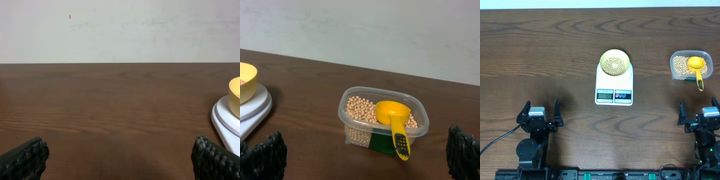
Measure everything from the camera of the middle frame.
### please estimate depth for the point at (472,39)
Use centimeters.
55.6 centimeters from the camera.

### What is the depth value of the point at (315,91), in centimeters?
It's 43.7 centimeters away.

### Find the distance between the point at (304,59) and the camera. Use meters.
0.608 meters, roughly.

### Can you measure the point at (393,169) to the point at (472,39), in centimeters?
About 54.1 centimeters, straight-line.

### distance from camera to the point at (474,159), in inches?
The point at (474,159) sits about 2.6 inches away.

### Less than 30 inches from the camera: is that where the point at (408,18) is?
Yes.

